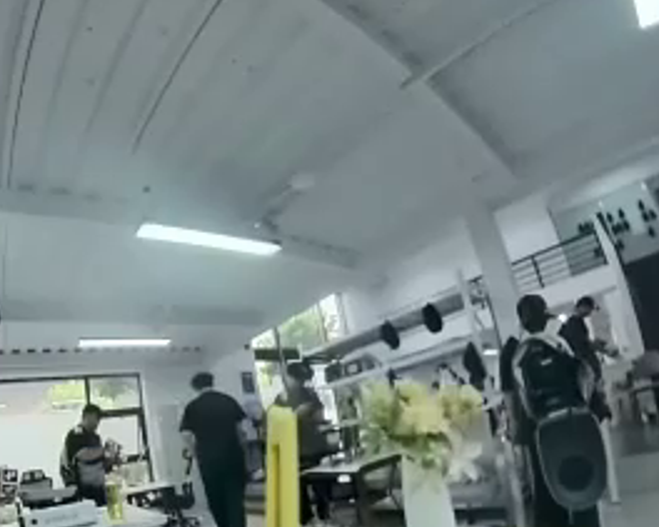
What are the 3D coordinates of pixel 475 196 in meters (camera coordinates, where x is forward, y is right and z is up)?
(3.733, 1.419, 0.697)

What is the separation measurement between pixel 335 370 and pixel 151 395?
2.723 meters

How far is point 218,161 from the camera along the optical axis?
2.782m

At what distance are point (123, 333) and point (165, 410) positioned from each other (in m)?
1.255

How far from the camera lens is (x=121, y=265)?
3.511 meters

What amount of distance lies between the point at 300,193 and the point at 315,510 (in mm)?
3091

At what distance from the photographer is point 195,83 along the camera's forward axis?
2.155m

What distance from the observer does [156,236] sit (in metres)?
2.619

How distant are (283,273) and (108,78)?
304.2 centimetres

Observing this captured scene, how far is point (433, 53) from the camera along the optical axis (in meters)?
2.354

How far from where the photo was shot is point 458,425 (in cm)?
49.0

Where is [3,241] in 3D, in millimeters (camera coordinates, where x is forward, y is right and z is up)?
(2595, -2709, 379)

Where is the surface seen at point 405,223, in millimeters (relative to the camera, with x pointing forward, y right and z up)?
(4251, 833, 451)

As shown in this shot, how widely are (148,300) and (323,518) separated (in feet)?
10.826

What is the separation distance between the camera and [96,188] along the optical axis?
257.1 cm

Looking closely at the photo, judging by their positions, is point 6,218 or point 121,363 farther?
point 121,363

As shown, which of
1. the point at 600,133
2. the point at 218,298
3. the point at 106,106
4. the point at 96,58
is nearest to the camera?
the point at 96,58

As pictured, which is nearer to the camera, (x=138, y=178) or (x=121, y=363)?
(x=138, y=178)

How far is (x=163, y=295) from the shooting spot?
14.258ft

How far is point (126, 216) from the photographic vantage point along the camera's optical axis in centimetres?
278.5

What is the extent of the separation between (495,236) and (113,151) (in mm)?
3232

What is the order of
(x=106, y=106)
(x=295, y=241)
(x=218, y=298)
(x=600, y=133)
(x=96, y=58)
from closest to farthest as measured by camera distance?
(x=96, y=58) < (x=106, y=106) < (x=600, y=133) < (x=295, y=241) < (x=218, y=298)
